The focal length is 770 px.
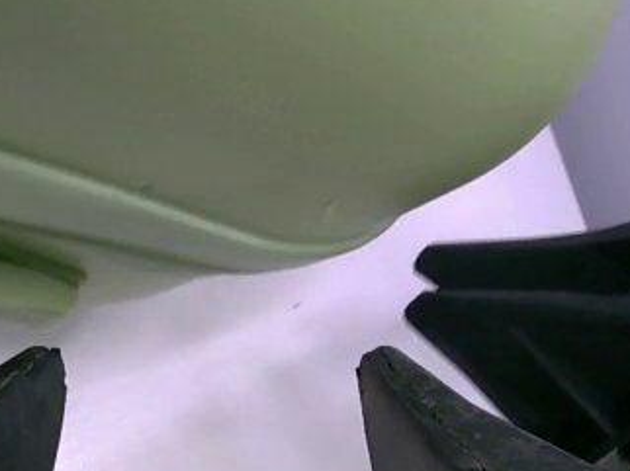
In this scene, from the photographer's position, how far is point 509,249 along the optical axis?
0.993ft

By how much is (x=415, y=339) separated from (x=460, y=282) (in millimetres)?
175

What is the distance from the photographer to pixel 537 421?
271 mm

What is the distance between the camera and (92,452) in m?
0.299

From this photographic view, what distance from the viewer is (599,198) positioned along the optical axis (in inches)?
28.96

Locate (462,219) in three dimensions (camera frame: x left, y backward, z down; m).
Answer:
(-0.103, -0.554, -0.011)

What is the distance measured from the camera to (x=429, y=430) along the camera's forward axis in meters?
0.103

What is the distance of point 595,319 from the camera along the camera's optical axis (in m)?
0.249

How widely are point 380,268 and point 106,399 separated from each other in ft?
0.681

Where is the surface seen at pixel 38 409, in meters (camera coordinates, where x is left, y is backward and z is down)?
(0.050, -0.133, 0.031)

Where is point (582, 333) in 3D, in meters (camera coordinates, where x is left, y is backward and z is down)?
(-0.085, -0.253, 0.031)

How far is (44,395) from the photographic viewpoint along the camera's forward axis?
0.452 feet

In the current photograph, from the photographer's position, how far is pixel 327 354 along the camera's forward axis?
41.4 centimetres

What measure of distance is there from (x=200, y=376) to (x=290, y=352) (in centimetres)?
6.1

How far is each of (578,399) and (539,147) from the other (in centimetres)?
45.2

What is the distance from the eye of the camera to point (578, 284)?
0.301 m
